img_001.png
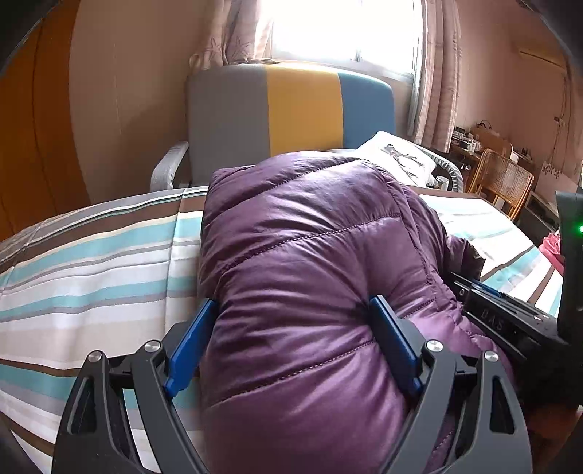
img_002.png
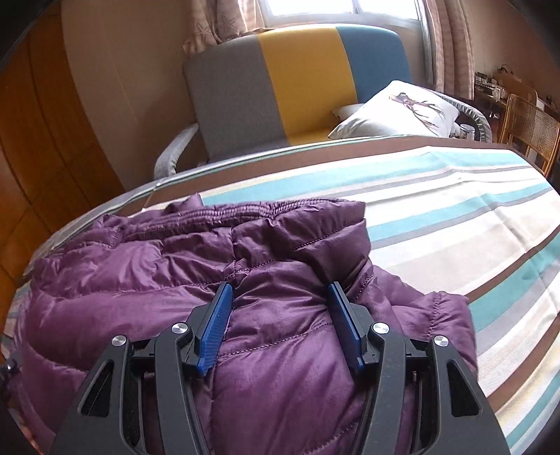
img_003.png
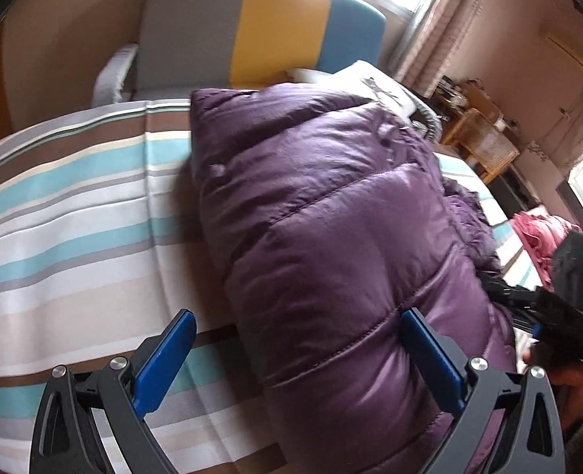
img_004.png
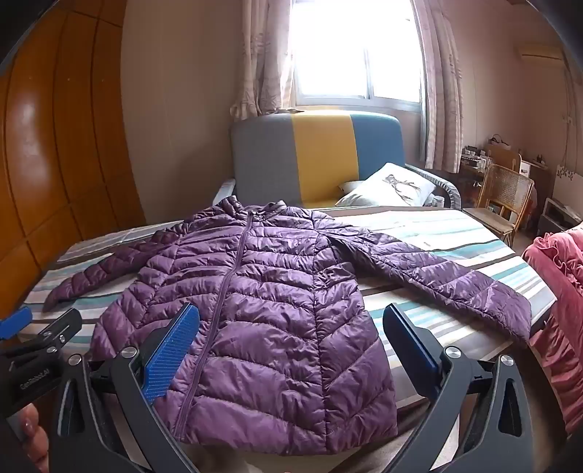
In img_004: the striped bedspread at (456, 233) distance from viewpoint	478 millimeters
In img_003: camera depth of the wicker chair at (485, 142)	1167 millimeters
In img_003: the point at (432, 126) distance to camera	903 millimeters
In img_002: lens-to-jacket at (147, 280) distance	124 millimeters
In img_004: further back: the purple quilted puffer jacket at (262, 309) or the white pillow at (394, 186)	the white pillow
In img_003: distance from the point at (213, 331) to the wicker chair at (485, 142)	1812 millimeters
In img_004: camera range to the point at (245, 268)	317 millimeters
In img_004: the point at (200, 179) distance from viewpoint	1448 millimeters
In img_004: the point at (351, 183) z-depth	1195 millimeters
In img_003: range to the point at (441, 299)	107 millimeters
